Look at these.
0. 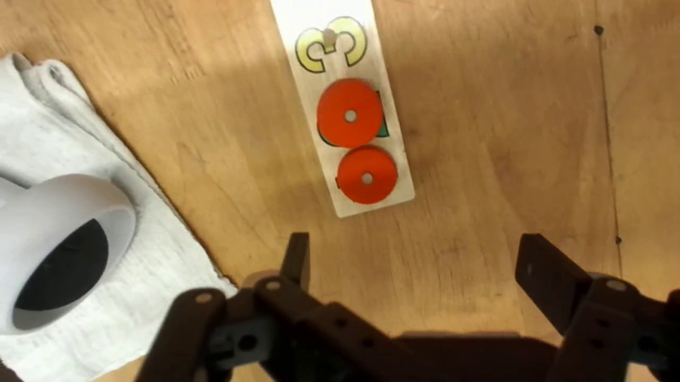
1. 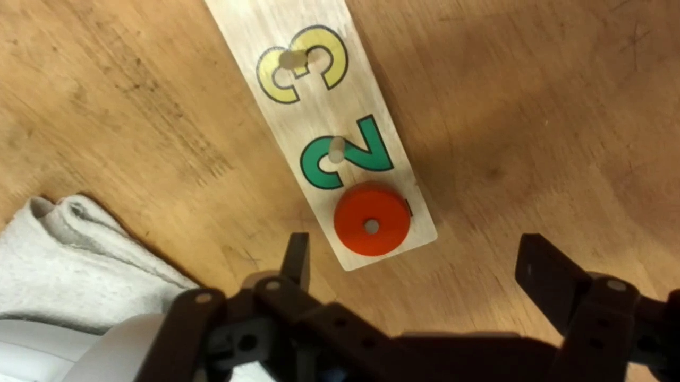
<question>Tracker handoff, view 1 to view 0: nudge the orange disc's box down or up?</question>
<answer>Up</answer>
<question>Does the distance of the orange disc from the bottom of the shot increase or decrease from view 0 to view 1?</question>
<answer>Decrease</answer>
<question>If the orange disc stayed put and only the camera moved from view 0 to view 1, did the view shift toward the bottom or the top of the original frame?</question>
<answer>The top</answer>
